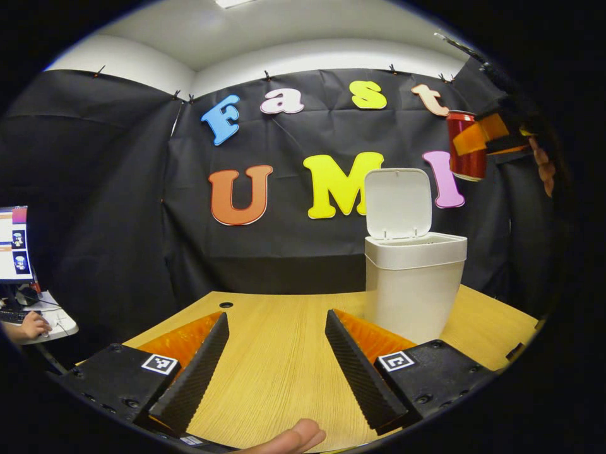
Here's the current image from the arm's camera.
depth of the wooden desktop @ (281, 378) Roughly 0.251 metres.
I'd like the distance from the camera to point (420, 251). Roughly 0.295 metres.
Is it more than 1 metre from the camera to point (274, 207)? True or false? False.
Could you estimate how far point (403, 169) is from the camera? Roughly 0.417 metres.
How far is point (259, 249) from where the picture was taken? Roughly 0.745 metres.
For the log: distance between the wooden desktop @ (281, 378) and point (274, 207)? Roughly 0.645 metres.
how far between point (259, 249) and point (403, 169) Roughly 0.576 metres.
